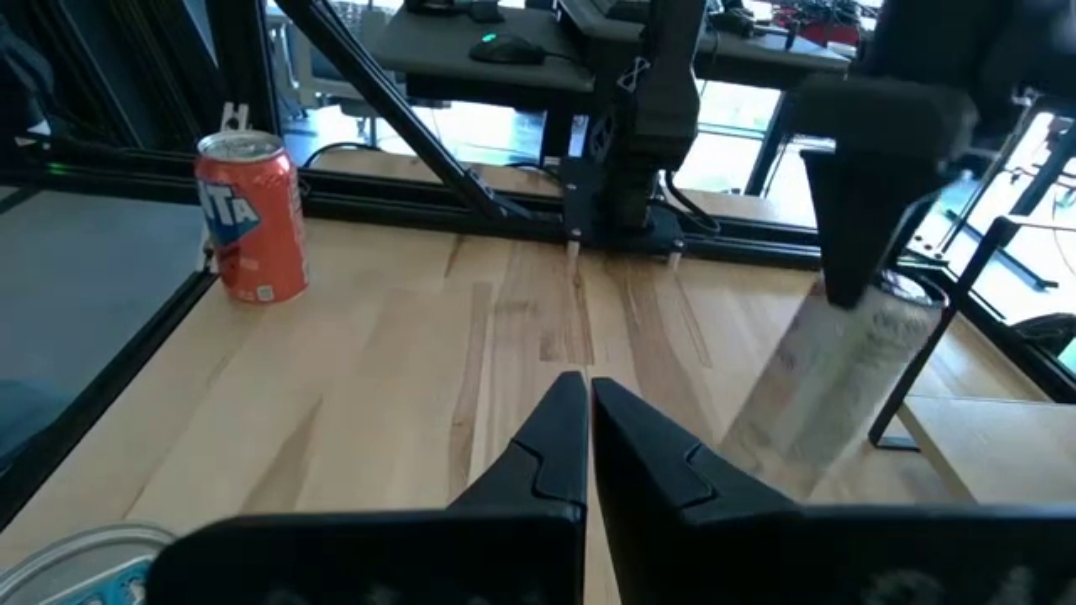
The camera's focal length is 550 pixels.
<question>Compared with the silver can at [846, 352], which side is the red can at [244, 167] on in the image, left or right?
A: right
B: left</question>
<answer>B: left</answer>
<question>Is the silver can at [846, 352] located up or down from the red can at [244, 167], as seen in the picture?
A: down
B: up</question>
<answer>A: down</answer>
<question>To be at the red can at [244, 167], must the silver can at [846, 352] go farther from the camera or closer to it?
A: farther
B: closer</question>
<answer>A: farther</answer>
